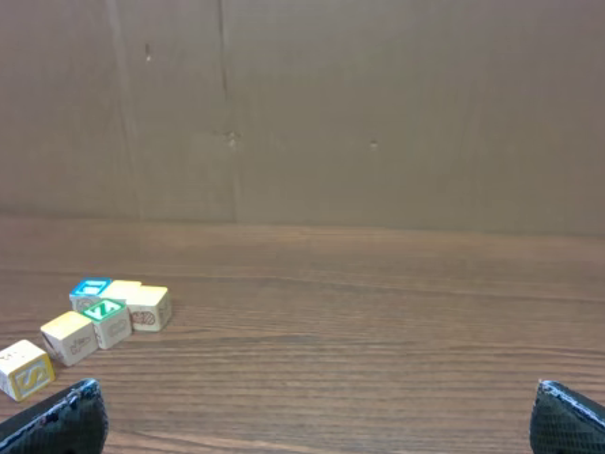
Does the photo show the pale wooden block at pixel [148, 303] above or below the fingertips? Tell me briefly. In the photo, the pale wooden block at pixel [148, 303] is above the fingertips.
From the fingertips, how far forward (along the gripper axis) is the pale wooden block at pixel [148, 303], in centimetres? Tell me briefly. 27.1 cm or so.
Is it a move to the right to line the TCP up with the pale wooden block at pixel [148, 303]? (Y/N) N.
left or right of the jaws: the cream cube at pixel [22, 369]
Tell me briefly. Left, as far as I can tell.
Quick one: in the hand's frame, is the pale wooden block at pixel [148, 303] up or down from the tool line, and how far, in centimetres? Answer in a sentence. Move the gripper 14.7 cm down.
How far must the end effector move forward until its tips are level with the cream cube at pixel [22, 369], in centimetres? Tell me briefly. 18.7 cm forward.
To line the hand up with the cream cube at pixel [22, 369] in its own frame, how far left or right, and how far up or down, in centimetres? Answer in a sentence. You'd move 22.2 cm left and 15.2 cm down.
